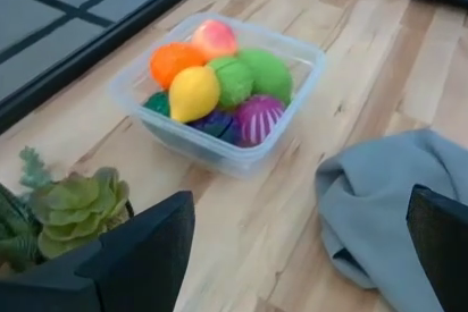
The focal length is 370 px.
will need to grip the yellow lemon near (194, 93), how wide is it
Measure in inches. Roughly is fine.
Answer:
2 in
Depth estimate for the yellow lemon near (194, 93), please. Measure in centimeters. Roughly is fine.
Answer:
32 cm
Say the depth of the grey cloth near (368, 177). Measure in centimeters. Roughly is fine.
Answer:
31 cm
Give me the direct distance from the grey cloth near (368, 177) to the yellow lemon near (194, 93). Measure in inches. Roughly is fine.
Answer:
7 in
